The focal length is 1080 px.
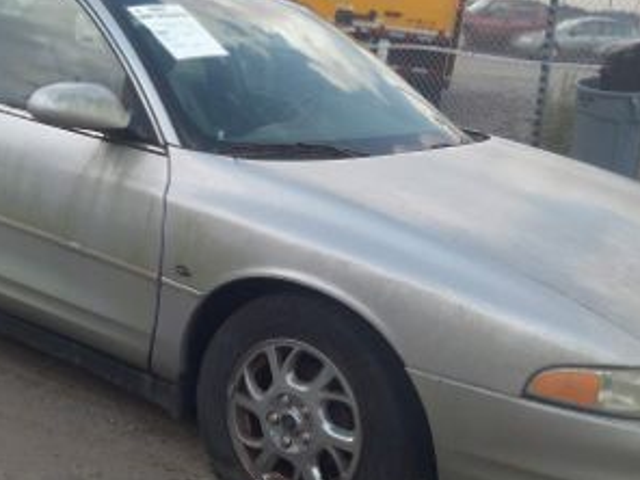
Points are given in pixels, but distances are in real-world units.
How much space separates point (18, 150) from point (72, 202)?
0.31 m

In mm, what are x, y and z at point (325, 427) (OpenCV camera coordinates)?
(15, 534, 3056)

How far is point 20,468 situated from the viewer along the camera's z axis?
3395 millimetres

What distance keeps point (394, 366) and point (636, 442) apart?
0.65 m

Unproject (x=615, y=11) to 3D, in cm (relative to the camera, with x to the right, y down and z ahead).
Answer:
(378, -292, 1425)

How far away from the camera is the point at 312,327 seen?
3.03 meters

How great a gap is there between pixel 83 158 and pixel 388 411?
52.9 inches

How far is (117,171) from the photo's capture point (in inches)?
135

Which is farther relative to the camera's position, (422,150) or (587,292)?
(422,150)

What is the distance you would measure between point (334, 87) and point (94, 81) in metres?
0.89

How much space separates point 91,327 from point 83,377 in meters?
0.64

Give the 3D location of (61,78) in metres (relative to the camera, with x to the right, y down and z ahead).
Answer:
(-0.89, -0.55, 3.68)

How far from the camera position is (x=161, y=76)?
3.52 meters

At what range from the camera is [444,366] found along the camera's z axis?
282 centimetres

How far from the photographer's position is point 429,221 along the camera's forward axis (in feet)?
10.2

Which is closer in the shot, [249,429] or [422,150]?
[249,429]

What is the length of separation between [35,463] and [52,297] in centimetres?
57

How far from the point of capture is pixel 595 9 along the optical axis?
14.9 metres

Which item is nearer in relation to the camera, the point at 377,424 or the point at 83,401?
the point at 377,424

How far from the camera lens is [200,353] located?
3.39 metres

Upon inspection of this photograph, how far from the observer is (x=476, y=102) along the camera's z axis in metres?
13.7
